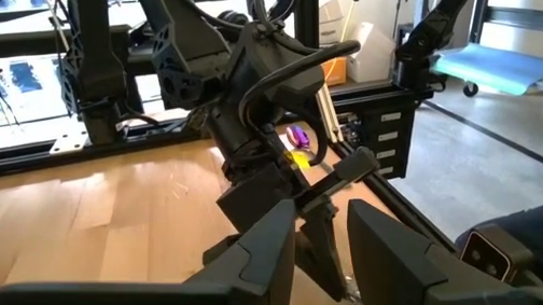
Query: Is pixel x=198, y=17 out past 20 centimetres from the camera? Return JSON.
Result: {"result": true}
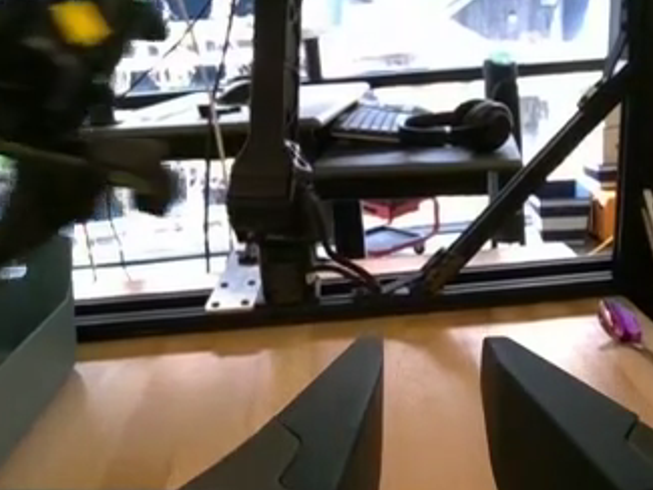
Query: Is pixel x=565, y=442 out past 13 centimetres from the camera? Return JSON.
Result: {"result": false}
